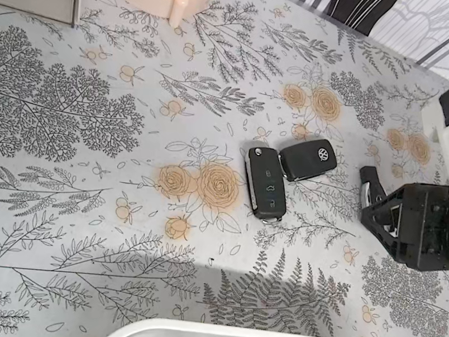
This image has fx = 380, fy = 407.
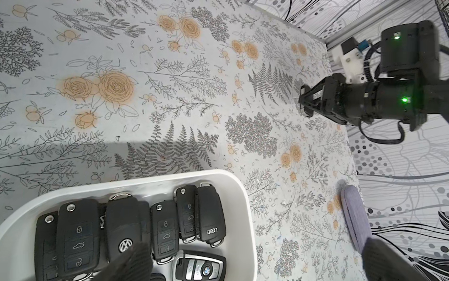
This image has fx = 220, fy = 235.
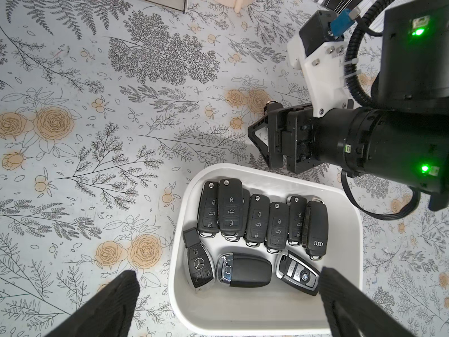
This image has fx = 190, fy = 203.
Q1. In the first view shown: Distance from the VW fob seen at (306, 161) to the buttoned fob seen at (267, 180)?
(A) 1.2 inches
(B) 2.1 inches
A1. B

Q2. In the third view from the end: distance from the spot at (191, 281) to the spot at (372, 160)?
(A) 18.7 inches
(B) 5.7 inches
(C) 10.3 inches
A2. C

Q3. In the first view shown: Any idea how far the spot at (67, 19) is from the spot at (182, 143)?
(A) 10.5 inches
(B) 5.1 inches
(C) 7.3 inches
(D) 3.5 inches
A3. B

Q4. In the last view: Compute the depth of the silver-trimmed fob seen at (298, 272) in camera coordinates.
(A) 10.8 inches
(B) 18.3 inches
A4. A

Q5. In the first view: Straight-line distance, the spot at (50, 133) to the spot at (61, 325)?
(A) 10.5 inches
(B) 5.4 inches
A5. B

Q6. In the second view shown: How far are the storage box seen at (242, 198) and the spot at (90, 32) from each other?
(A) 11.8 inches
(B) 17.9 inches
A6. A

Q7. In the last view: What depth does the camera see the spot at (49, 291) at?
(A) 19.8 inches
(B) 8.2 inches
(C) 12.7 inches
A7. B

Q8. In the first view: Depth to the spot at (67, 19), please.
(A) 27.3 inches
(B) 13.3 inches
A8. B

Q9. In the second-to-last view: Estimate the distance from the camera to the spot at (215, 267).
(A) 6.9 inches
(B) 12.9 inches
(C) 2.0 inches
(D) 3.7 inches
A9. B

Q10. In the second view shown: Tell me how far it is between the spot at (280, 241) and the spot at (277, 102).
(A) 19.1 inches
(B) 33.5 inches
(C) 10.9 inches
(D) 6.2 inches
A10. C

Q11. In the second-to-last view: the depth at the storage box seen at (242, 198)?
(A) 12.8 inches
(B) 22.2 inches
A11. A

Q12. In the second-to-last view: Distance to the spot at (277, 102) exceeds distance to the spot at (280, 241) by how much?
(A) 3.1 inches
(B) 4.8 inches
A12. A

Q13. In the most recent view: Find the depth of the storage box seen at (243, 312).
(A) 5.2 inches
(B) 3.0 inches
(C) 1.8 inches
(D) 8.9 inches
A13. D

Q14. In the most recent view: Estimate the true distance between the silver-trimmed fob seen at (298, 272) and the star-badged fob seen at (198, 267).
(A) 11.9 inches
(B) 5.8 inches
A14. B

